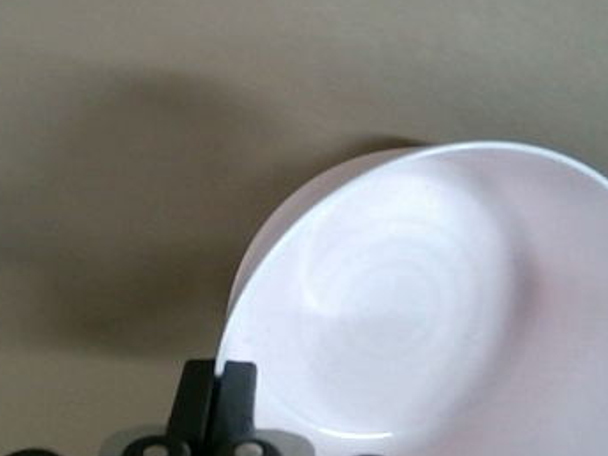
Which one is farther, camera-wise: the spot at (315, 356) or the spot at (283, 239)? spot at (315, 356)
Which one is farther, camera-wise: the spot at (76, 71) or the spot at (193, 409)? spot at (76, 71)
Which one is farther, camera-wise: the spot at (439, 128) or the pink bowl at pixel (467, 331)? spot at (439, 128)
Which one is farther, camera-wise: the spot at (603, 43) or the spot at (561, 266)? spot at (603, 43)
